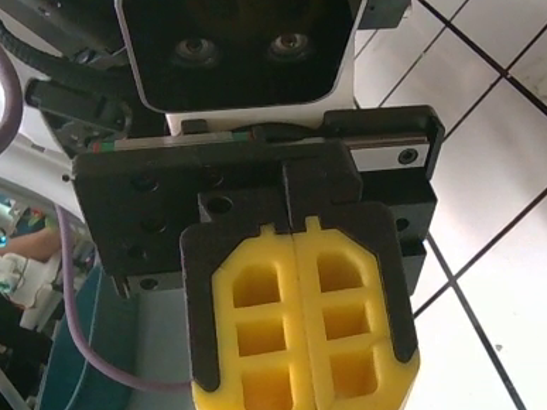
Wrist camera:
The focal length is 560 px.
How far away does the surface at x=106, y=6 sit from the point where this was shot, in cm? Somewhere near 19 centimetres.
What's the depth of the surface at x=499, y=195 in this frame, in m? Looks like 0.31 metres.
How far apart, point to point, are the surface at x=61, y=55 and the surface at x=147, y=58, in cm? It's about 14 centimetres.
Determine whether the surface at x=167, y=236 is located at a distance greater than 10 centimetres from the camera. yes
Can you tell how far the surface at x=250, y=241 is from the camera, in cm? I'd say 13 centimetres.
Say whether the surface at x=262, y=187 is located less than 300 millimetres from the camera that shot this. yes
